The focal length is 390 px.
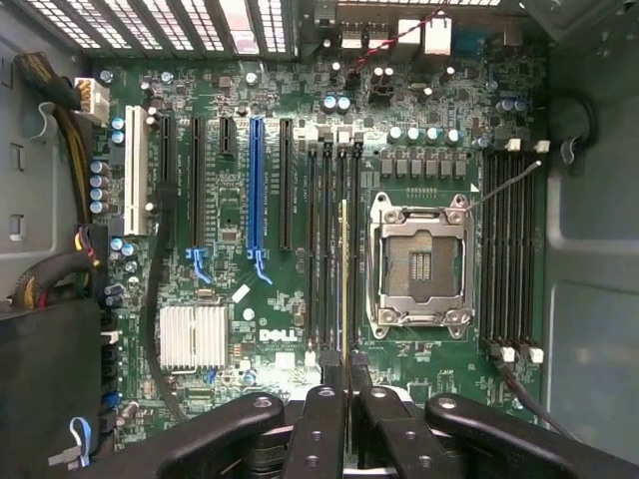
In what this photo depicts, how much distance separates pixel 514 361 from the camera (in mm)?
284

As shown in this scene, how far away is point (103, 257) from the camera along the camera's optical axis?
0.870 feet

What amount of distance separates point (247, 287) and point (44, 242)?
12.8 centimetres

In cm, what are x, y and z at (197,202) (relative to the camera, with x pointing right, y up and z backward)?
(-8.4, 2.9, -27.0)

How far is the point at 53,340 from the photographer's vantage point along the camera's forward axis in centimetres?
20.8

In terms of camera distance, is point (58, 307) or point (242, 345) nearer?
point (58, 307)

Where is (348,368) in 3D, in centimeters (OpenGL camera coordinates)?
(1.1, -4.5, -14.2)

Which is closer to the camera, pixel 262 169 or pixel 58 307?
pixel 58 307

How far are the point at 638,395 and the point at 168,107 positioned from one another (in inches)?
13.22

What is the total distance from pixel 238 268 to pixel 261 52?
149 mm

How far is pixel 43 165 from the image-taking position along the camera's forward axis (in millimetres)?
237

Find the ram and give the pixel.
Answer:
(344, 279)

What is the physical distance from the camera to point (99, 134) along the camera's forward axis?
0.899 ft

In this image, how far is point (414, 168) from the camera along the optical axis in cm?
27.5

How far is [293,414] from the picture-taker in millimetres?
102

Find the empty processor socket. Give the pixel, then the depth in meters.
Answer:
[420,263], 0.280 meters

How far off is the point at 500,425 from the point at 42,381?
0.215m

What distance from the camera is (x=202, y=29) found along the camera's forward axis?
236 millimetres
